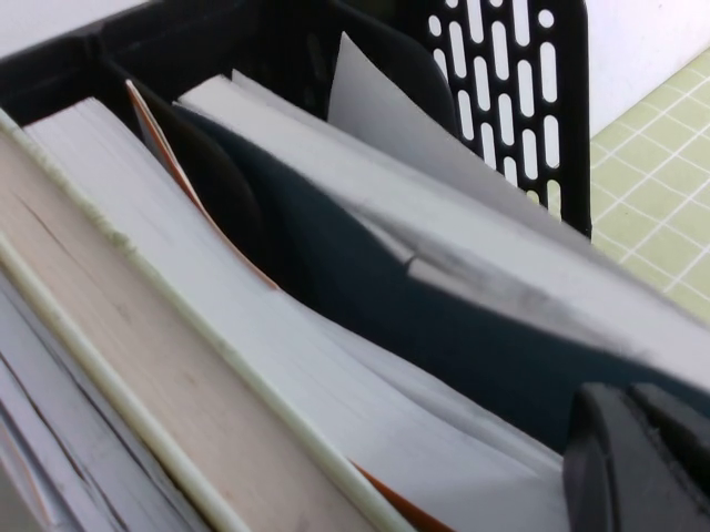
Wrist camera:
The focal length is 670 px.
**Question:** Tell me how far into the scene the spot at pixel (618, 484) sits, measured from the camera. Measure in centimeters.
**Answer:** 8.4

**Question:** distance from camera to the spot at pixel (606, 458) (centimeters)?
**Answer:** 9.1

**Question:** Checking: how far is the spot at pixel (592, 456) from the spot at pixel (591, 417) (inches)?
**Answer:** 0.3

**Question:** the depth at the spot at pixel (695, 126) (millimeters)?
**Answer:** 648

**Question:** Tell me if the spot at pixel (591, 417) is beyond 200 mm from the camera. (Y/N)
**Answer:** N

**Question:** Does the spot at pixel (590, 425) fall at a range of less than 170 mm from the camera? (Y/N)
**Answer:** Y

